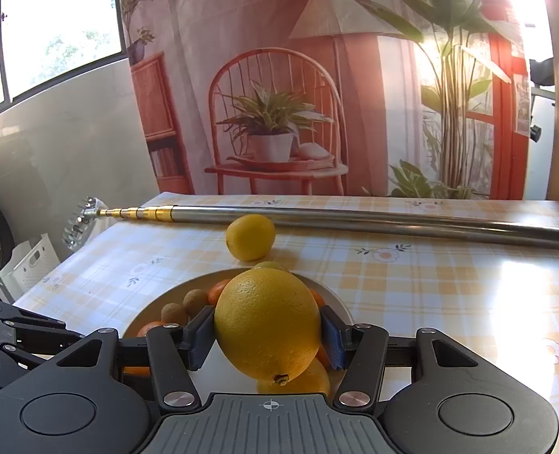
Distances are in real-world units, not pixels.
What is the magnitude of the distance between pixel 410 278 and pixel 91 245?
0.525m

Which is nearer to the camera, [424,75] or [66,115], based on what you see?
[424,75]

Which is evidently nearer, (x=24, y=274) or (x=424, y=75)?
(x=424, y=75)

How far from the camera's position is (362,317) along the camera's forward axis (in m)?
0.253

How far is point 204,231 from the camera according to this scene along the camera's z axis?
457 mm

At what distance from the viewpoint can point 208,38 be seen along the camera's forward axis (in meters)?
0.734

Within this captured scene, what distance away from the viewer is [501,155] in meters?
0.564

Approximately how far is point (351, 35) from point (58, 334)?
77.3 centimetres

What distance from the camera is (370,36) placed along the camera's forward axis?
1.915 ft

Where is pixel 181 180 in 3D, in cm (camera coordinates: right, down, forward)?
(-34.9, -16.9, 102.4)

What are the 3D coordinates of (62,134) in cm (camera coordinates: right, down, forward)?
(-97.0, -43.6, 103.6)

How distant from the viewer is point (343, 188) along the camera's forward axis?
0.816 m

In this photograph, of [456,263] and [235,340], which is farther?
[456,263]

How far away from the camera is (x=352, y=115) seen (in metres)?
0.709

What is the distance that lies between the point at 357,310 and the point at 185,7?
947 millimetres

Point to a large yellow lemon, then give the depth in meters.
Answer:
(268, 324), 0.109 meters

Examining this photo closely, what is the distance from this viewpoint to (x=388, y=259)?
1.065 ft

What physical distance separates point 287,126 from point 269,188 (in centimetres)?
20.8
